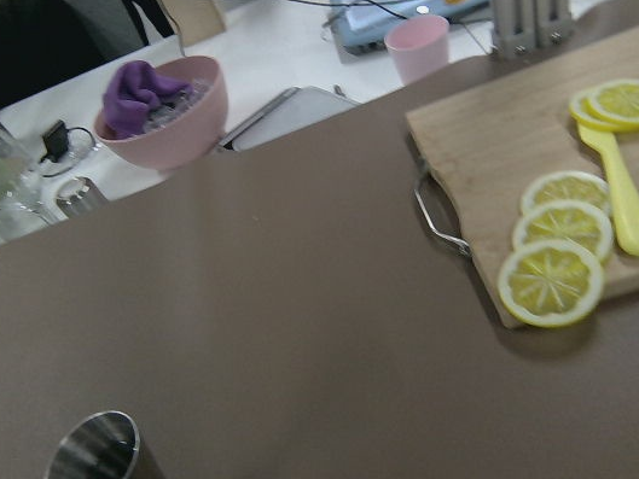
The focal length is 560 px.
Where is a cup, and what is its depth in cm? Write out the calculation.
Location: (416, 44)
Edges: (392, 59), (448, 31)
Size in the image = √((448 − 392)² + (59 − 31)²) = 63 px
Real size ≈ 7.2 cm
Depth = focal length × real size / size in the image = 560 × 7.2 / 63 = 64.0 cm
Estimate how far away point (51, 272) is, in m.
0.56
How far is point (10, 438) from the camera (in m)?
0.43
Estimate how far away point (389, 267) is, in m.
0.41
